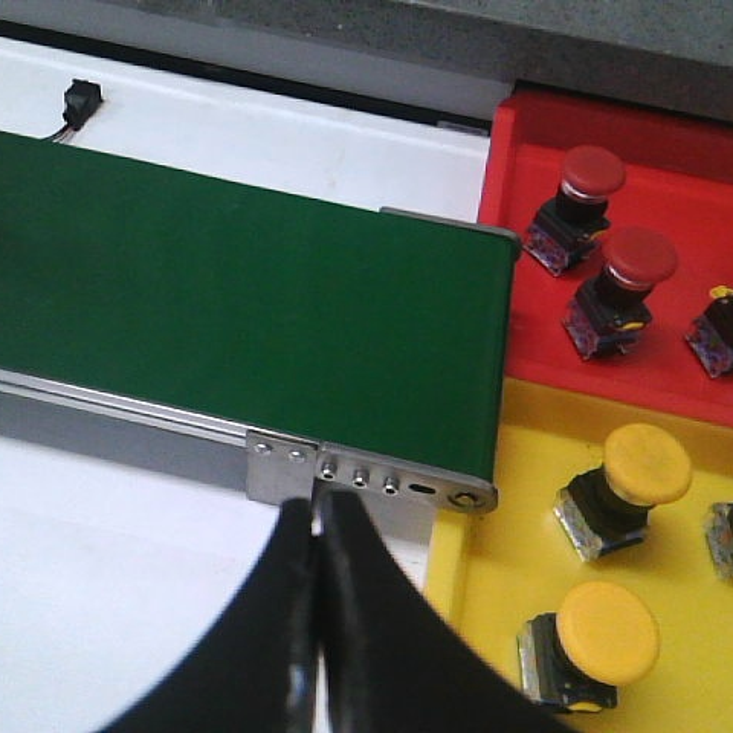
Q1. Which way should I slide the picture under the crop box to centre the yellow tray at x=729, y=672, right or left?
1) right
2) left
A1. 2

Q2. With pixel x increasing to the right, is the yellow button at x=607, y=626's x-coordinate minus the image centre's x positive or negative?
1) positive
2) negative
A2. 1

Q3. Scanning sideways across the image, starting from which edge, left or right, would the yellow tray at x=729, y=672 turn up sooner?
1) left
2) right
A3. 2

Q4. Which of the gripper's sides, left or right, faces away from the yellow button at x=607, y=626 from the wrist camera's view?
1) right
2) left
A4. 2

